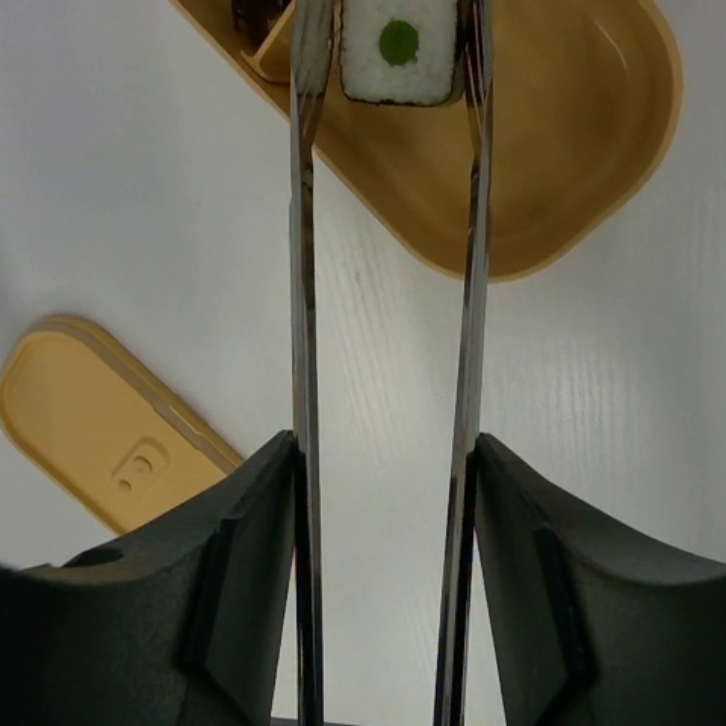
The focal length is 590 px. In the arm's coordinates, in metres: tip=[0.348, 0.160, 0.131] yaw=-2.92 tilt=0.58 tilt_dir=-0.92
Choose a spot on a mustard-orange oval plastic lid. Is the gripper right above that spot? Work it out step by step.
Mustard-orange oval plastic lid: at (80, 407)
Spot straight below the gripper: (459, 322)
Gap right in the image ≈ -0.204 m
Gap up in the image ≈ -0.058 m
Image right, in the arm's axes = (cos(yaw), sin(yaw)) = (cos(-2.92), sin(-2.92)) = (-0.976, -0.220)
Image up, in the arm's axes = (-sin(yaw), cos(yaw)) = (0.220, -0.976)
Move = gap right × image right + gap up × image up = -0.204 × (-0.976, -0.220) + (-0.058) × (0.220, -0.976) = (0.186, 0.101) m
New position = tip + move = (0.348, 0.160) + (0.186, 0.101) = (0.534, 0.261) m
Distance to move = √(0.186² + 0.101²) = 0.212 m
Lined up (within 0.02 m)? 0.212 ≥ 0.02, so no
